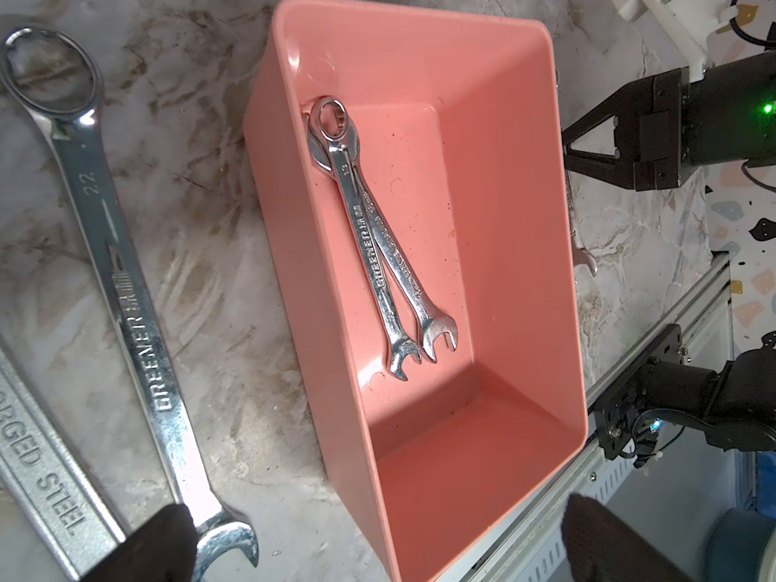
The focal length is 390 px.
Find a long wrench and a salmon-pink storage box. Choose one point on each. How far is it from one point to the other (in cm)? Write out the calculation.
Long wrench: at (434, 321), depth: about 27.1 cm
Salmon-pink storage box: at (442, 448), depth: about 26.4 cm
Offset in the image plane: about 8.1 cm
Depth offset = 27.1 - 26.4 = 0.7 cm
Total distance = sqrt(offset in the image plane^2 + depth offset^2) = sqrt(8.1^2 + 0.7^2) = 8.1 cm
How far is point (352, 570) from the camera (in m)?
0.26
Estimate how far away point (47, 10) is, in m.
0.16
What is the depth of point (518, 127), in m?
0.23
